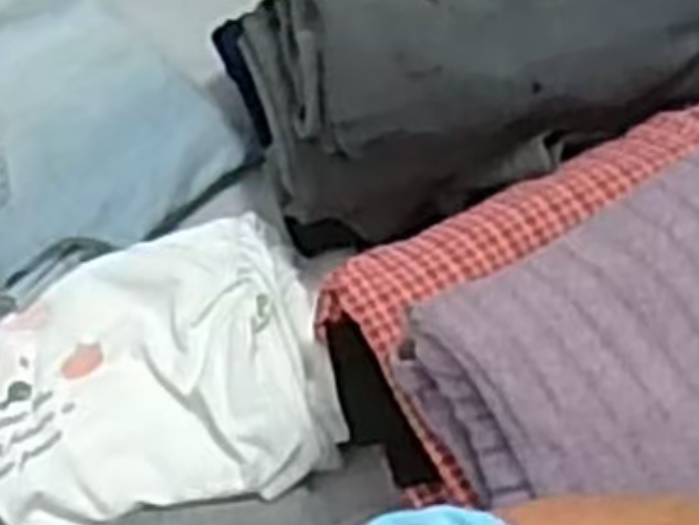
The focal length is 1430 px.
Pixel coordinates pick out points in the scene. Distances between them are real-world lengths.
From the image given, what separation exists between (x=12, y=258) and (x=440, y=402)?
0.290 meters

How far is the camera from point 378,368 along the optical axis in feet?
2.278

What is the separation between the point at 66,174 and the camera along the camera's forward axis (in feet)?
2.766

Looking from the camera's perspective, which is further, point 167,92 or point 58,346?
point 167,92

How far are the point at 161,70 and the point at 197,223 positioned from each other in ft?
0.397

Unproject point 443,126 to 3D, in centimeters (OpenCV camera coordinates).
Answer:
(5.0, -7.2, 75.9)

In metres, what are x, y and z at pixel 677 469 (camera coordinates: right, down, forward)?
(0.145, 0.091, 0.645)

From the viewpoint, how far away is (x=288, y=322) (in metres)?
0.781

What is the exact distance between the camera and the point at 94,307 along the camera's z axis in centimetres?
81.0

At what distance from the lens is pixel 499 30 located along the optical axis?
0.763m

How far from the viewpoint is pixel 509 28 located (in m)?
0.765

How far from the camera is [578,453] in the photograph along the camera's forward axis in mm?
641

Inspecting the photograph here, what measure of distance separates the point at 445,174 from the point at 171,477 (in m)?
0.231

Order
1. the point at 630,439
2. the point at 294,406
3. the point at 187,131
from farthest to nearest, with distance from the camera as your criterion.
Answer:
the point at 187,131
the point at 294,406
the point at 630,439

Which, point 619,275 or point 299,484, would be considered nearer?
point 619,275

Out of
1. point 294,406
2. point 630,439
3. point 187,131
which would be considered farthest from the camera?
point 187,131

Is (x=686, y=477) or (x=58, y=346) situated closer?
(x=686, y=477)

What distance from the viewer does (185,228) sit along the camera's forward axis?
0.830 meters

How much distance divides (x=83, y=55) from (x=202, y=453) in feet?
0.969

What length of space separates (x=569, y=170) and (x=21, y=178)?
32.2 cm

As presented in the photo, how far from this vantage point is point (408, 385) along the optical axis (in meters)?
0.679

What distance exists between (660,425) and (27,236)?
385mm

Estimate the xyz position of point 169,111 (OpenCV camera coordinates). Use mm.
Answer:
(-112, -94, 881)
